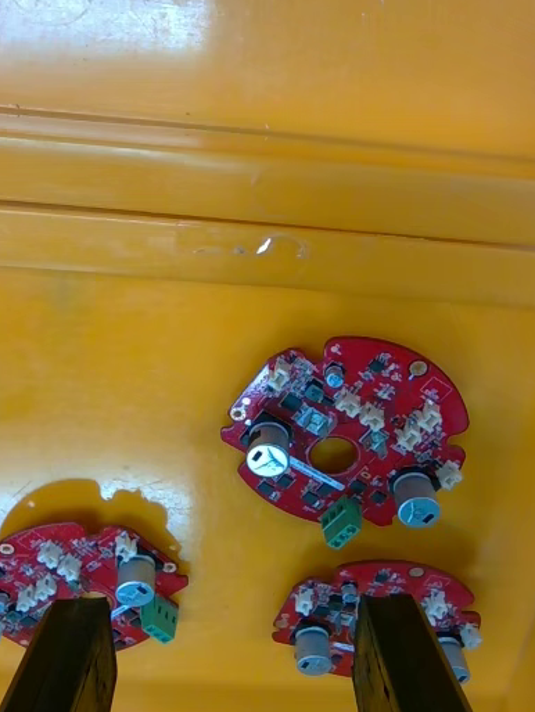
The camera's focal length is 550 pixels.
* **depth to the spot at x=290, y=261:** 5.2in
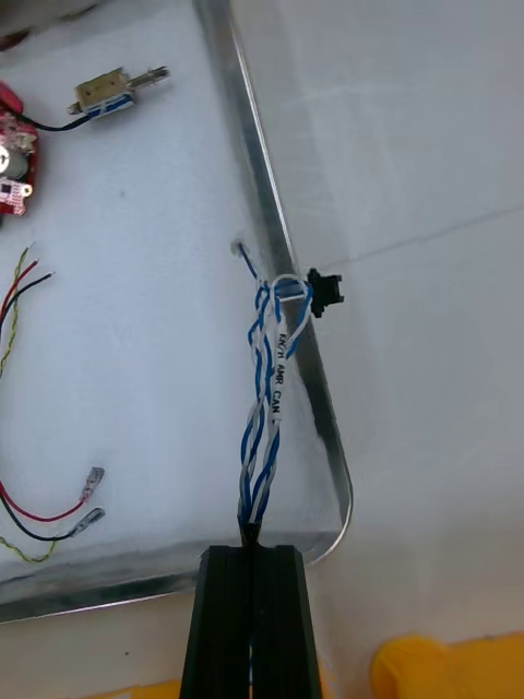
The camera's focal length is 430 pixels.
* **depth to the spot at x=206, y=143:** 9.6in
